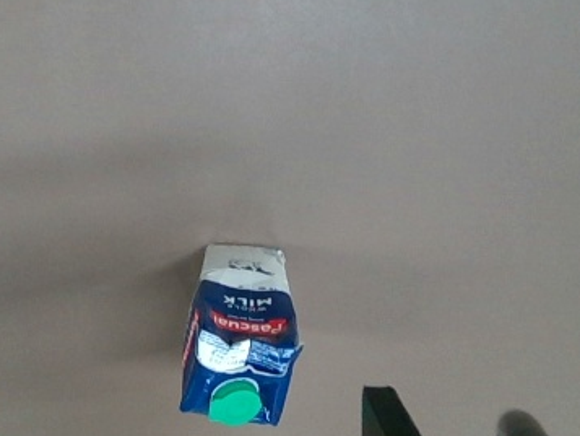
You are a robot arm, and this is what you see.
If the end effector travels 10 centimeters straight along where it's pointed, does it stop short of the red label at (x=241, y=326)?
Yep

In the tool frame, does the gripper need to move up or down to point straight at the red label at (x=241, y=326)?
Down

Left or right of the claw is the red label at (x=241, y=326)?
right

